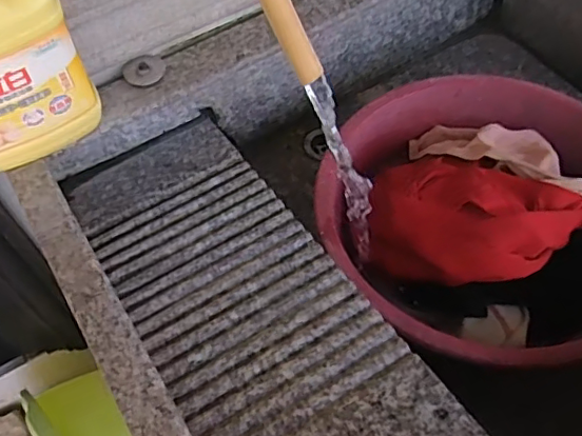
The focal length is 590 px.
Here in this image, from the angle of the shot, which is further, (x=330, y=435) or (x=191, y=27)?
(x=191, y=27)

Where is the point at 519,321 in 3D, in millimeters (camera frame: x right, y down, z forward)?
(238, 108, 636)

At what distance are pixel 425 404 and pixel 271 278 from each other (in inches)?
7.61

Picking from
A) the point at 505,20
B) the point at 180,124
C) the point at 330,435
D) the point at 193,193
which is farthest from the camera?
the point at 505,20

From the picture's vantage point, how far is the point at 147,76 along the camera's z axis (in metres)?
0.658

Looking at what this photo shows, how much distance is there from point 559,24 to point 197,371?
747mm

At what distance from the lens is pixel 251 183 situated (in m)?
0.693

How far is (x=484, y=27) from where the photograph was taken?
39.64 inches

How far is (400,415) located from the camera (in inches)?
19.87

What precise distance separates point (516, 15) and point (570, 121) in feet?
1.023

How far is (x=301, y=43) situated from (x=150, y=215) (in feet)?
1.011

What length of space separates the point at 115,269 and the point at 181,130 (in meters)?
0.225

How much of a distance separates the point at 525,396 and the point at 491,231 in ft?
0.727

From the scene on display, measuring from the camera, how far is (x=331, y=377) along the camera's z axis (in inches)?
21.08

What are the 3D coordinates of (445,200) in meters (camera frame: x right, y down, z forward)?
(0.160, -0.018, 0.629)

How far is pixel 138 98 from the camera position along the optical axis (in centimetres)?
65.2

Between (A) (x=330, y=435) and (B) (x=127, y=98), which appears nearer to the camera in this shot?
(A) (x=330, y=435)

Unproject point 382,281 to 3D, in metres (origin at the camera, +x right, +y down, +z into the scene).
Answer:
(0.099, 0.070, 0.657)

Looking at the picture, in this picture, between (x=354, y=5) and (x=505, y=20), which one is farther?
(x=505, y=20)

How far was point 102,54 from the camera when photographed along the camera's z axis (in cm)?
63.1

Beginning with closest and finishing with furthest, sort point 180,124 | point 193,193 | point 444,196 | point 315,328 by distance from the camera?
point 315,328 → point 444,196 → point 193,193 → point 180,124

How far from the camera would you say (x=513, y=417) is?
0.700m

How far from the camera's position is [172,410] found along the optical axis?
47.0 cm
